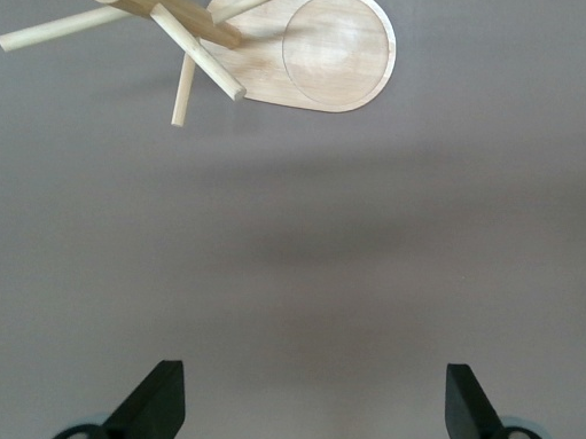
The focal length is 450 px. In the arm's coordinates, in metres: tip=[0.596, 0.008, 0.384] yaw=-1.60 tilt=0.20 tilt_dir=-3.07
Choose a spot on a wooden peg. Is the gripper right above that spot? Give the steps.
Wooden peg: pixel (164, 18)
Where the gripper would land: (329, 162)
Gap right in the image ≈ -0.089 m
Gap up in the image ≈ 0.137 m
Image right, in the arm's axes = (cos(yaw), sin(yaw)) = (cos(-1.60), sin(-1.60)) = (-0.029, -1.000)
Image up, in the arm's axes = (-sin(yaw), cos(yaw)) = (1.000, -0.029)
Move = gap right × image right + gap up × image up = -0.089 × (-0.029, -1.000) + 0.137 × (1.000, -0.029) = (0.140, 0.085) m
New position = tip + move = (0.596, 0.008) + (0.140, 0.085) = (0.736, 0.093) m
Distance to move = √(0.140² + 0.085²) = 0.164 m
Lined up (within 0.02 m)? 0.164 ≥ 0.02, so no
